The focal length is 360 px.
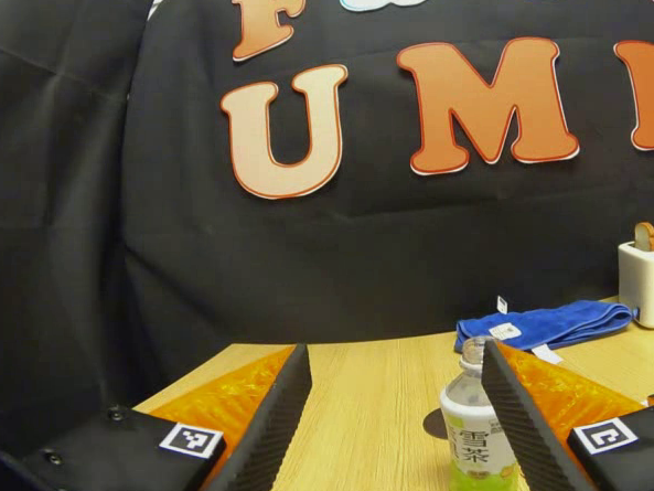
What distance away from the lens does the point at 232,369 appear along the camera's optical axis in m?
0.65

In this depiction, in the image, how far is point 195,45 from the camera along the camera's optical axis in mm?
833

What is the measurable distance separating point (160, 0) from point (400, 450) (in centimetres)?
164.9

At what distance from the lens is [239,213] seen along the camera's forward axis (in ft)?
2.49

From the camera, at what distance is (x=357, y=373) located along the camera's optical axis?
23.05 inches

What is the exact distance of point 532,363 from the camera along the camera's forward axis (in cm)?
11.5

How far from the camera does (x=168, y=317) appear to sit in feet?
2.60

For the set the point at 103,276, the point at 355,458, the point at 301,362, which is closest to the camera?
the point at 301,362

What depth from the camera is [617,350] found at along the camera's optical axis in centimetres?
40.2

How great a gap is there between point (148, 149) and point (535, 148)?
908 millimetres

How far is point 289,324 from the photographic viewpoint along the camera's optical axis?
767mm

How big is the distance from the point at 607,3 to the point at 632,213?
0.61 metres

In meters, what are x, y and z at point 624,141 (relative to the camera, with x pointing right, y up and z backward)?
(0.613, 0.226, -0.508)

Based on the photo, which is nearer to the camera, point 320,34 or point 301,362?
point 301,362

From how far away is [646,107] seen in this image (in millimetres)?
466

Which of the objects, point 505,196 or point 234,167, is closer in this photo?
point 505,196

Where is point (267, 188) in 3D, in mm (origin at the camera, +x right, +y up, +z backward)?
(-129, 134, -734)

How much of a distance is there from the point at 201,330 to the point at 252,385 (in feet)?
2.55

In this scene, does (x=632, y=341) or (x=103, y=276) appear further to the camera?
(x=103, y=276)

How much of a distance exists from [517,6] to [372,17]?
35.7cm

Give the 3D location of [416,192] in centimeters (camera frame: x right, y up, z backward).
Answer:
(16.9, 11.3, -64.7)

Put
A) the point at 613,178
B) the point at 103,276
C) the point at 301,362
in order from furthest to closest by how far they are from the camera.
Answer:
the point at 103,276, the point at 613,178, the point at 301,362

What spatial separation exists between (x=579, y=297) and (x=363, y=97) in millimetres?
679
